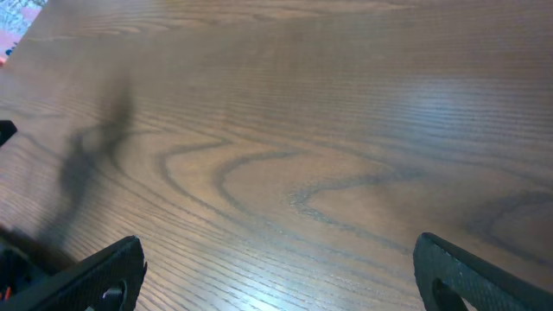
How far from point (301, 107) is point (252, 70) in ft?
0.300

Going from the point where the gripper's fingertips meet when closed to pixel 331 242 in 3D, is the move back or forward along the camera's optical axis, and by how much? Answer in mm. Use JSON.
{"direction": "forward", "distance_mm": 138}

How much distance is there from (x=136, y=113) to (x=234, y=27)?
18.9 centimetres

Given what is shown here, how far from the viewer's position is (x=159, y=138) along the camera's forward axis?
0.365 metres

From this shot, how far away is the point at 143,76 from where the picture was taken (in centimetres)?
43.6

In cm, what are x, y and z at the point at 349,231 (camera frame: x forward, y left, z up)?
(23.0, -6.2, -6.4)

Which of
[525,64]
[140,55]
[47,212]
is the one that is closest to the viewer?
[525,64]

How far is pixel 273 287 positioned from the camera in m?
0.238

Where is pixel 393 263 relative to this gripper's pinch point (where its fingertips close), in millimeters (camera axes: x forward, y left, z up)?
(115, -90, -47)

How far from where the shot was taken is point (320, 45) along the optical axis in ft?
1.042

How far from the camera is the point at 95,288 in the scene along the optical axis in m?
0.074

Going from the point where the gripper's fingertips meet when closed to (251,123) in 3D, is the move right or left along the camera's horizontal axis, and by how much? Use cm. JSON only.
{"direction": "left", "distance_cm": 2.4}

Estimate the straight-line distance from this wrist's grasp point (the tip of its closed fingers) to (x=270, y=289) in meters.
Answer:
0.164

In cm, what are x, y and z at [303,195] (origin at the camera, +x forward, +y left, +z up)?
(25.8, -2.7, -3.8)

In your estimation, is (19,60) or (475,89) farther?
(19,60)

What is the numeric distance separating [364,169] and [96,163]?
36.8cm

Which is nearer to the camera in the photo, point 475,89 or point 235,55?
point 475,89

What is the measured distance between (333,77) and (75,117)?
438mm

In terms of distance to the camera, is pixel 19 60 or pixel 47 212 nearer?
pixel 47 212

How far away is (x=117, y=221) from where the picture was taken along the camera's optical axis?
0.339 m

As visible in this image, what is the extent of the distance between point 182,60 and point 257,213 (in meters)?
0.267

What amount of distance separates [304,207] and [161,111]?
0.251 meters

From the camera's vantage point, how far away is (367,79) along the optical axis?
0.277 metres

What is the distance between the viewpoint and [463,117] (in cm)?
22.9

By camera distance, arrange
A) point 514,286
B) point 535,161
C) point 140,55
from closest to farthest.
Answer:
point 514,286 < point 535,161 < point 140,55

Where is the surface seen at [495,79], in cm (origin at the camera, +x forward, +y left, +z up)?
(23.0, -18.3, 6.2)

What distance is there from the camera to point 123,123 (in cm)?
41.1
